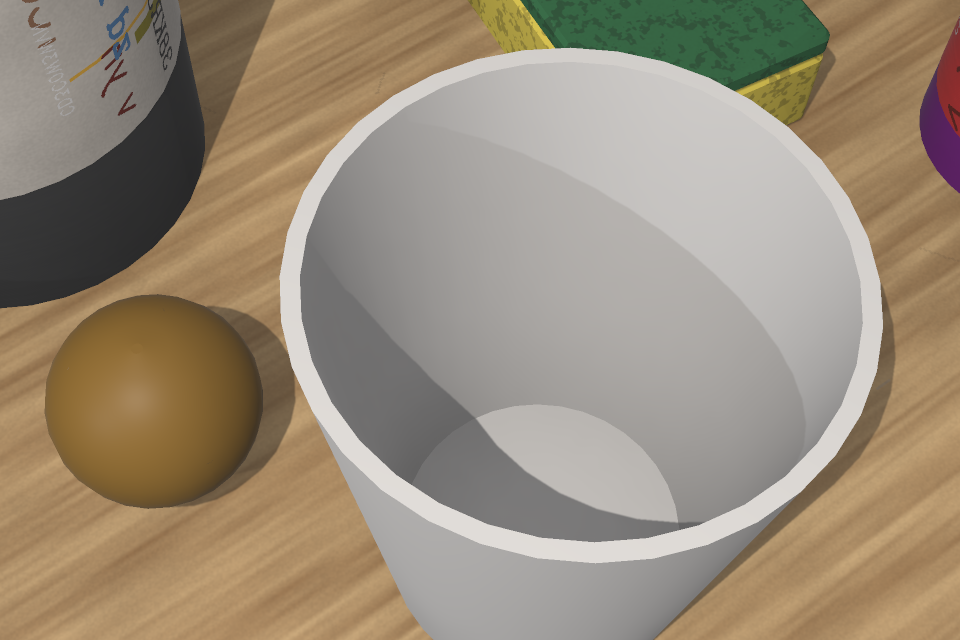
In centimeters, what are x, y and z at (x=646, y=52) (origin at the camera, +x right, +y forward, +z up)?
(3.8, 33.3, 6.0)

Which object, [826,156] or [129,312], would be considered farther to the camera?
[826,156]

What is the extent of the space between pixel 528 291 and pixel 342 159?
6.8 centimetres

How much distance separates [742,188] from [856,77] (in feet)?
0.460

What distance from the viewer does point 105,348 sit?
279 millimetres

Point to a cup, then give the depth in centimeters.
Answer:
[575, 336], 29.8 centimeters

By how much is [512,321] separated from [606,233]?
32mm

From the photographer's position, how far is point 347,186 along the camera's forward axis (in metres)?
0.234

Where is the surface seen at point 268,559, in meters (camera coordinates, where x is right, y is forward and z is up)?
(-0.043, 0.303, -0.049)

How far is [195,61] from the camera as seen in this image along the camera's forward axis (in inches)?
14.53

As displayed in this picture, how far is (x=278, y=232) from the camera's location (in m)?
0.344

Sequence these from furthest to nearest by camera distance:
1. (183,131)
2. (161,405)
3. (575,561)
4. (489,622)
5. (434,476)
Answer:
1. (183,131)
2. (434,476)
3. (161,405)
4. (489,622)
5. (575,561)

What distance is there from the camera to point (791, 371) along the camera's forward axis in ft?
0.811

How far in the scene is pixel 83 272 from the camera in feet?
1.079

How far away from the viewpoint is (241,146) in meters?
0.356

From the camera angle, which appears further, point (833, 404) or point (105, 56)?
point (105, 56)

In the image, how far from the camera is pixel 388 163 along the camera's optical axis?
24.2 centimetres

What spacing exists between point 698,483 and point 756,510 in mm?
91
